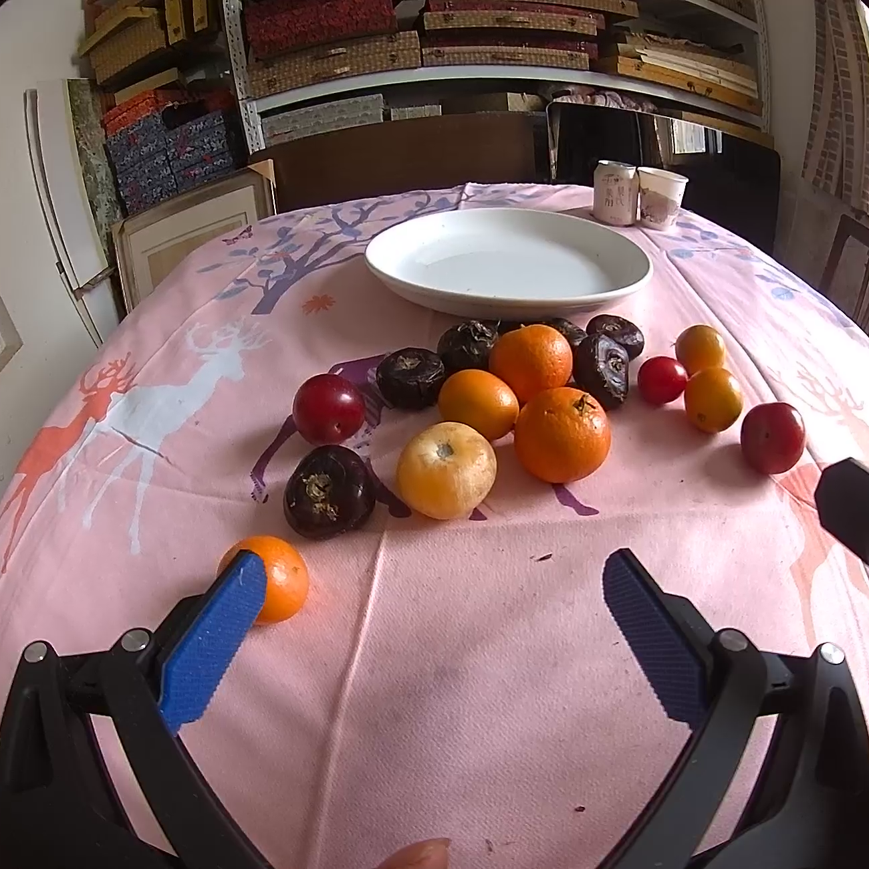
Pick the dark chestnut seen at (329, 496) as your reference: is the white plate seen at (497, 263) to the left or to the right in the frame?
Right.

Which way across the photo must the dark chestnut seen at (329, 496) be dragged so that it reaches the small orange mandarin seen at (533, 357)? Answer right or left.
Right.

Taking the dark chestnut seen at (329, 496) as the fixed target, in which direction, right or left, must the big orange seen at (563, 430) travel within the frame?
Left.

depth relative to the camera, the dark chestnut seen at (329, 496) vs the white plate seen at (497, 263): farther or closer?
Closer.

